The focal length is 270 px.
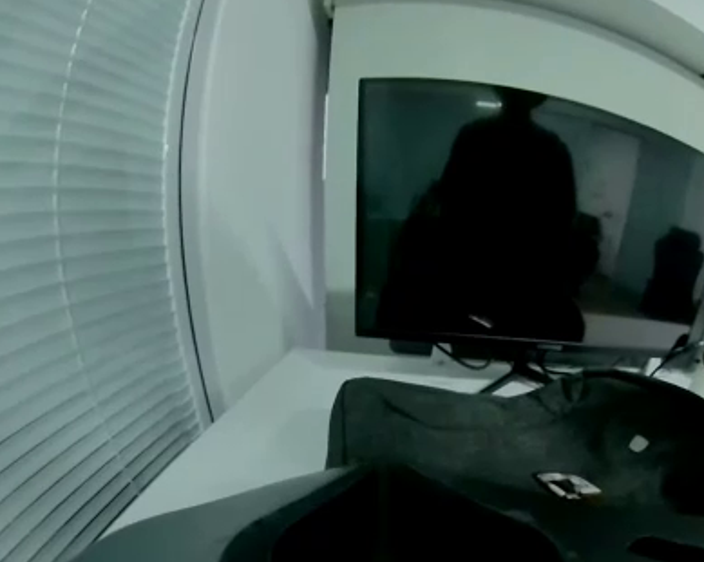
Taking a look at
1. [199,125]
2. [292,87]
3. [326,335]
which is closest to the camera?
[199,125]

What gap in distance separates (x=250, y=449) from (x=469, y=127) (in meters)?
0.511

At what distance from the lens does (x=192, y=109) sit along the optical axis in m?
0.344

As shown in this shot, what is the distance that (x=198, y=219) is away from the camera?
1.216 ft

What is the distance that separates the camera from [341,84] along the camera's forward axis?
26.34 inches

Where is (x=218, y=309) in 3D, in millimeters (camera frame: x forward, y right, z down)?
(410, -211, 40)

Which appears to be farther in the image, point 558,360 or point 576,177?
point 558,360

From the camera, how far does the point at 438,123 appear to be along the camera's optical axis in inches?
13.01

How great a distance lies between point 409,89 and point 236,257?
361 millimetres

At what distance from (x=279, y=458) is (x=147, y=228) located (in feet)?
1.111

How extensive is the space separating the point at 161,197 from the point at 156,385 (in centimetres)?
25.1

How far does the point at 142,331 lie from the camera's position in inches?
11.76

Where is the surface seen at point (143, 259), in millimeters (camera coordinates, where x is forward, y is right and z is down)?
(309, -263, -36)

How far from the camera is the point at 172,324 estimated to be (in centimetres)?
35.2

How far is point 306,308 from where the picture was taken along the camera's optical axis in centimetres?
73.8

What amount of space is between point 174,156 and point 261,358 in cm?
38.1

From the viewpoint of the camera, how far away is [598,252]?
12.41 inches

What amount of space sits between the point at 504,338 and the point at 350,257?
0.442 metres

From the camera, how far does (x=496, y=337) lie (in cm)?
37.6

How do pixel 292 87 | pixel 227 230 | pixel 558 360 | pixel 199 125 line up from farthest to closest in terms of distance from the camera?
pixel 292 87
pixel 558 360
pixel 227 230
pixel 199 125

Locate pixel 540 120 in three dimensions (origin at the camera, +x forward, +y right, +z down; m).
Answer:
(0.299, 0.239, -0.224)

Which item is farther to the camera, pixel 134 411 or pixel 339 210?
pixel 339 210
